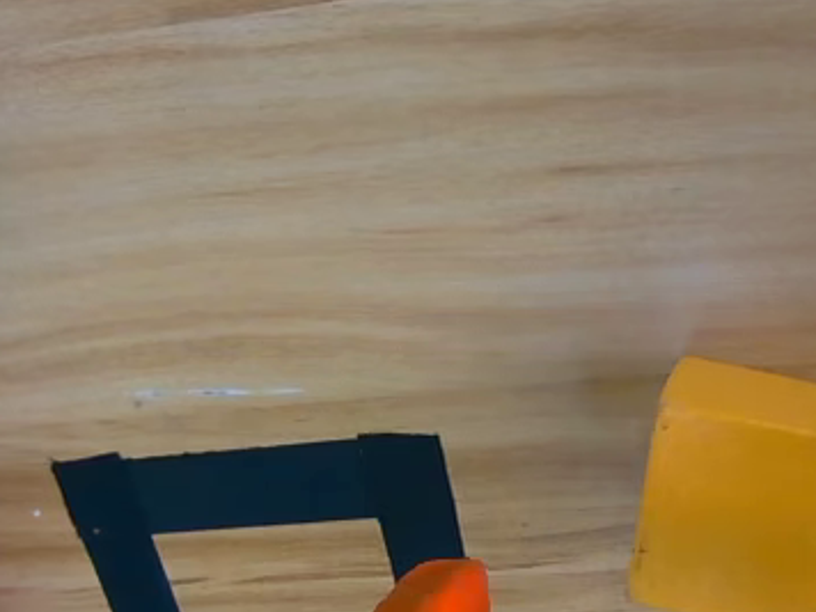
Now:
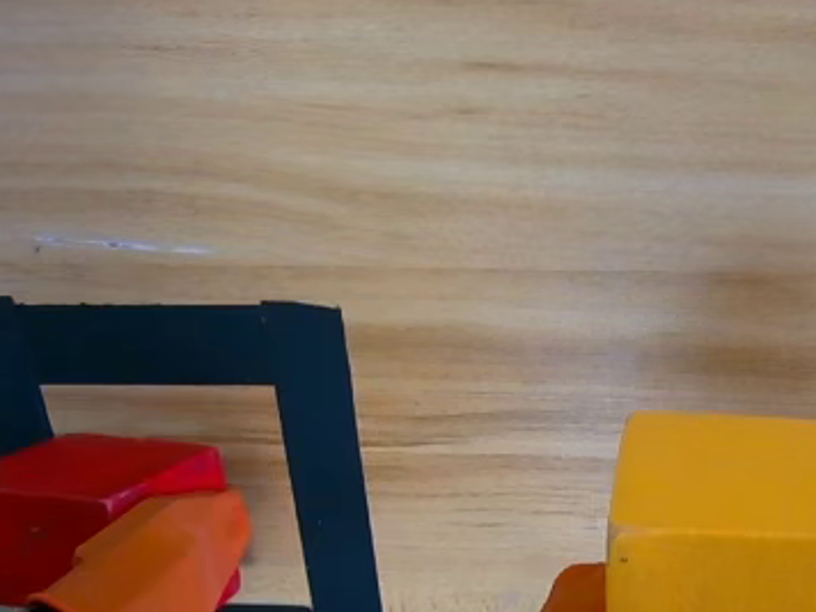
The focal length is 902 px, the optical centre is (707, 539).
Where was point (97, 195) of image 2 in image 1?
[190, 346]
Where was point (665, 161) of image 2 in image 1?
[772, 248]
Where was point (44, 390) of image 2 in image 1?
[156, 540]
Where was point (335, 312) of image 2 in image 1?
[433, 439]
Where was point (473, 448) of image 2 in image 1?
[586, 565]
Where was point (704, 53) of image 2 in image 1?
[807, 128]
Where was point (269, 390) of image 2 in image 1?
[373, 523]
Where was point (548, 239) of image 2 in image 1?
[651, 343]
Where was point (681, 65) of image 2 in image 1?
[783, 144]
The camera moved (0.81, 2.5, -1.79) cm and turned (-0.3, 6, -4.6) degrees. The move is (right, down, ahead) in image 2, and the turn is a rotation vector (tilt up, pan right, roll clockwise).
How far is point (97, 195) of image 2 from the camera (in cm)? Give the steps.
Match in image 1: (190, 346)
Lens distortion: too large to triangulate
Estimated depth ≈ 20.8 cm
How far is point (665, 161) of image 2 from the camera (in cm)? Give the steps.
Match in image 1: (772, 248)
Lens distortion: small
Without the rotation = (772, 248) rotated by (0.3, -6, 4.6) degrees = (701, 246)
Parallax in y = 246 - 161 = 85 px
Pixels from centre = 246 - 539 = -293 px
Depth = (focal length × move down - pixels from centre × move ahead) / parallax = (902 × 2.5 - (-293) × (-1.79)) / 85 = (2255 - 524.47) / 85 = 1730.53 / 85 = 20.4 cm
